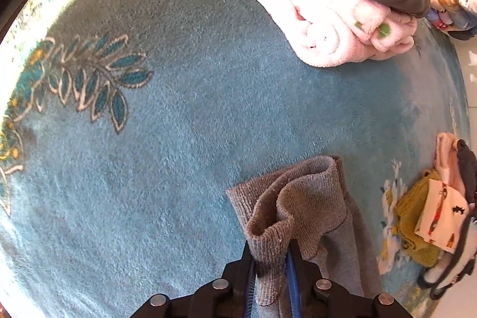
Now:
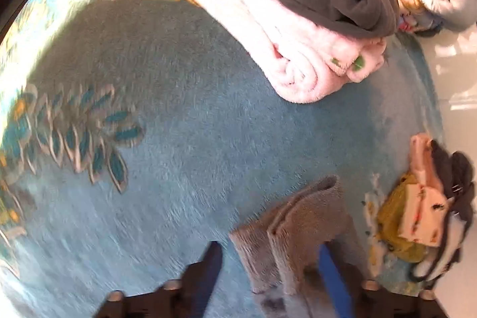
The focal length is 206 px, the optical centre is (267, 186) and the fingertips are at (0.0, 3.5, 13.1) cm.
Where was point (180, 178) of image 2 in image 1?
[181, 122]
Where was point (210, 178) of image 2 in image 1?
[213, 126]
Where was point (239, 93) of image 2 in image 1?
[255, 49]
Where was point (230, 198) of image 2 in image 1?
[233, 152]
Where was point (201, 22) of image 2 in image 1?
out of view
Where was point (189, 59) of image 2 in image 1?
[207, 14]
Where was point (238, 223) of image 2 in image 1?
[239, 181]
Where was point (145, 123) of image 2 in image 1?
[154, 67]
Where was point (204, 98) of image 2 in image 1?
[218, 49]
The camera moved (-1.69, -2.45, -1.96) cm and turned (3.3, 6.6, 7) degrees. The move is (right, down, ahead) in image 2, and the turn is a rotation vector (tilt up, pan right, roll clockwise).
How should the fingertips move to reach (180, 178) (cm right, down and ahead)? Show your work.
Same point in image 1: (181, 122)
Lens distortion: too large to triangulate
Depth ≈ 15.8 cm
Right of the camera ≈ -7.1 cm
Down from the camera ≈ -0.7 cm
Offset = (right, down, depth) - fingertips = (-7.1, -0.7, 15.8) - (0.0, 3.5, 13.1) = (-7.1, -4.2, 2.7) cm
Between the fingers? no
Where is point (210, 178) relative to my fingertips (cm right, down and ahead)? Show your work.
Same point in image 1: (213, 126)
Lens distortion: too large to triangulate
Depth ≈ 17.3 cm
Right of the camera = (x - centre x) · depth / focal length = (210 - 267) · 17.3 / 206 = -4.8 cm
Down from the camera = (y - centre y) · depth / focal length = (178 - 186) · 17.3 / 206 = -0.7 cm
Offset = (right, down, depth) - fingertips = (-4.8, -0.7, 17.3) - (0.0, 3.5, 13.1) = (-4.8, -4.2, 4.2) cm
Between the fingers? no
